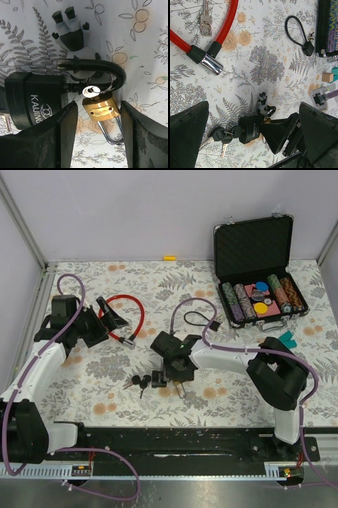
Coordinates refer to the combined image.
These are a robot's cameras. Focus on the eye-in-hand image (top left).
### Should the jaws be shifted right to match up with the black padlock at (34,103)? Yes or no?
No

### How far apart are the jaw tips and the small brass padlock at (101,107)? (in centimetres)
0.9 cm

